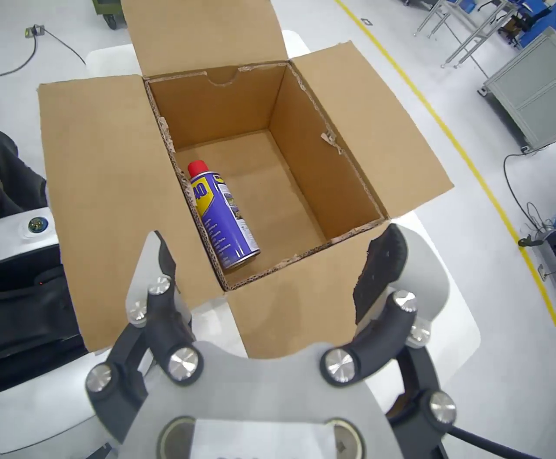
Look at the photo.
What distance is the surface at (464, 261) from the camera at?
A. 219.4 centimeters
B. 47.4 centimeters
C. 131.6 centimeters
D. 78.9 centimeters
C
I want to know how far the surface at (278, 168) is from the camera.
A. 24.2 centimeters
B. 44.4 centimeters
B
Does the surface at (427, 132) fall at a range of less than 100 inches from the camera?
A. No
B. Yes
B
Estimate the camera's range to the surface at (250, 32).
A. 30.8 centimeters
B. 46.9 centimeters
A
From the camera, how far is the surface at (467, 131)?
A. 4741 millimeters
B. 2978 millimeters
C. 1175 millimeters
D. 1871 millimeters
D
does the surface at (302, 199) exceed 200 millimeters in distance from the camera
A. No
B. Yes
B
